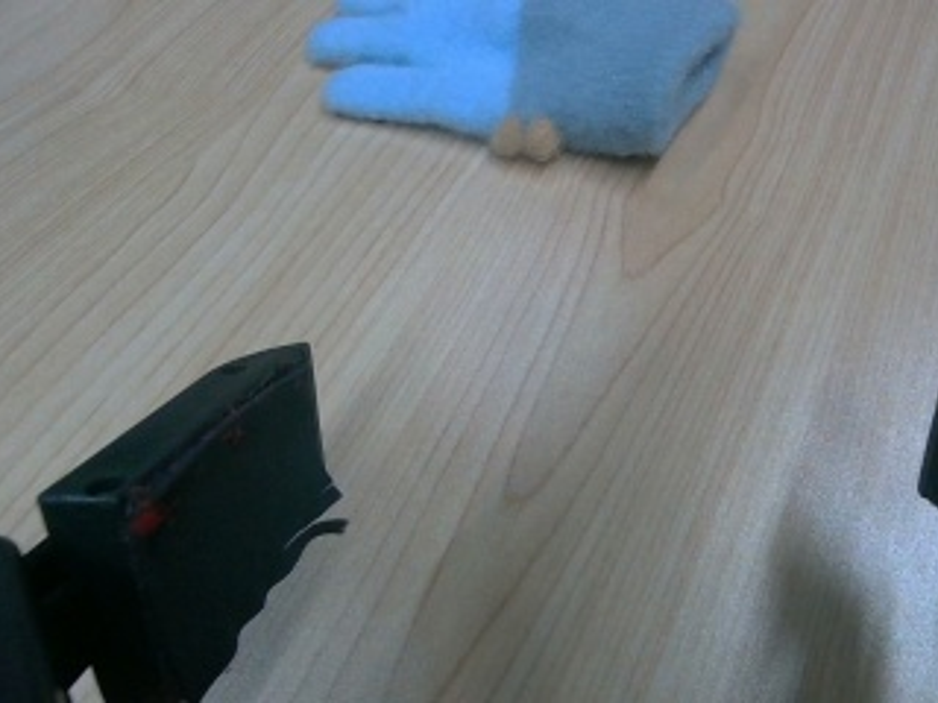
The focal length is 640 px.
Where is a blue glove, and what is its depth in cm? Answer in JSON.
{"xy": [543, 77], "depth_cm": 16.7}
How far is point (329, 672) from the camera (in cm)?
10.8
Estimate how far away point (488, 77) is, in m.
0.175
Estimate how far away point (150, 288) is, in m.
0.157
